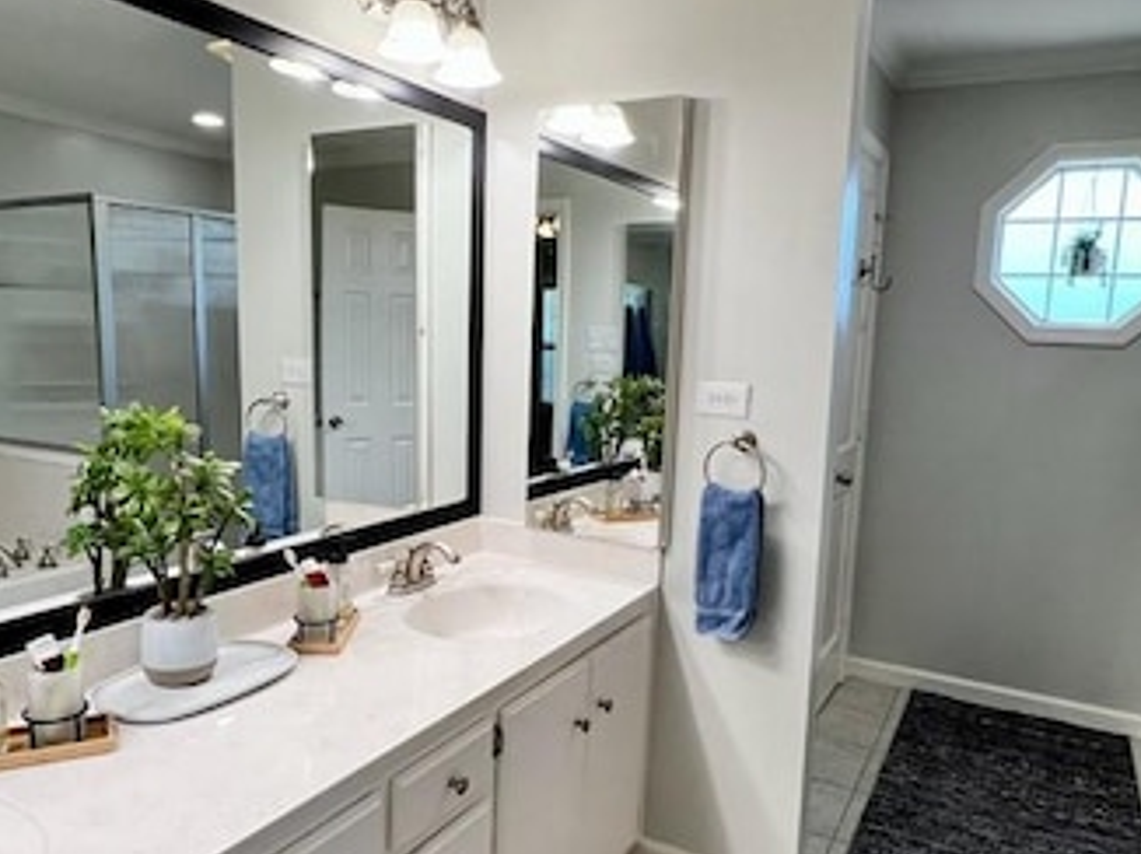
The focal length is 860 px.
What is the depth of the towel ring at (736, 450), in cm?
209.8
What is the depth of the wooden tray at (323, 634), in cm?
171.3
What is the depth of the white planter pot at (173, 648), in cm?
147.0
